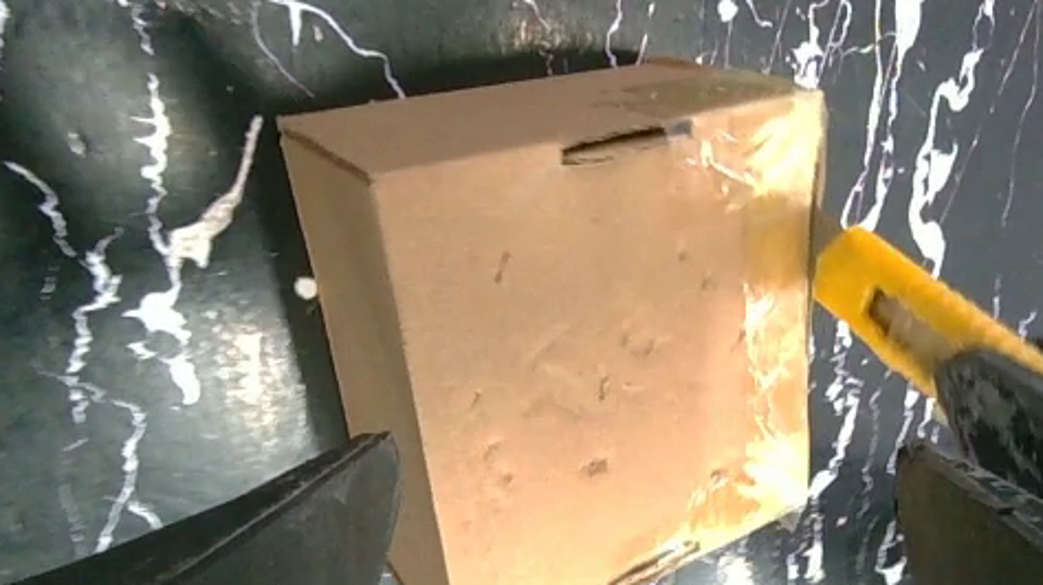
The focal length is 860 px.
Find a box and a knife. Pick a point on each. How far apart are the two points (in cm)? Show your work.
Box: pixel (573, 337), depth ~ 17.2 cm
Knife: pixel (887, 304), depth ~ 18.5 cm
Offset across the image ~ 6.7 cm
Depth offset = 18.5 - 17.2 = 1.3 cm
Total distance = sqrt(offset across the image**2 + depth offset**2) = sqrt(6.7**2 + 1.3**2) = 6.8 cm
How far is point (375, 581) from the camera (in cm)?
14.0
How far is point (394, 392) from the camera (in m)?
0.166
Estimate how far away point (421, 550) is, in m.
0.183
